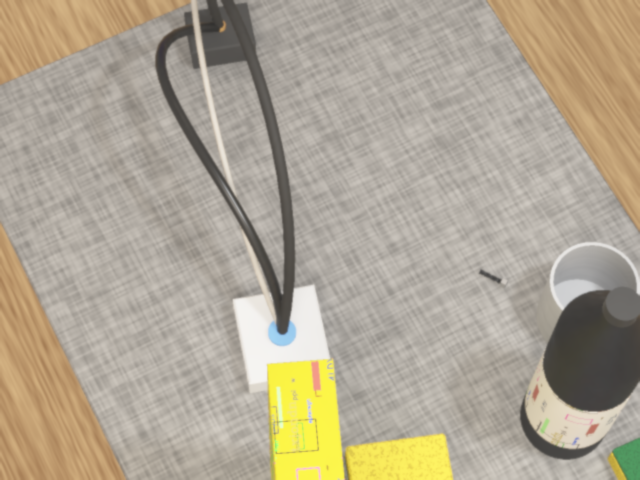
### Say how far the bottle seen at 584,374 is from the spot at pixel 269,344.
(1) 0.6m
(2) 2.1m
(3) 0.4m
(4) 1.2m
3

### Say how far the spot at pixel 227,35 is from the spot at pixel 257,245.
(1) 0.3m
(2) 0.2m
1

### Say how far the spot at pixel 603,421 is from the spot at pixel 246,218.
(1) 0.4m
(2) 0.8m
1

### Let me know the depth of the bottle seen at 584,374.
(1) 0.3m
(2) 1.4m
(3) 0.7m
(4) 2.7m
2

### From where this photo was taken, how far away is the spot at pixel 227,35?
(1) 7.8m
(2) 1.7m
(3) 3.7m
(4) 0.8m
2

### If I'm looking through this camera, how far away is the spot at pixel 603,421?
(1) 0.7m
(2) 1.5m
2

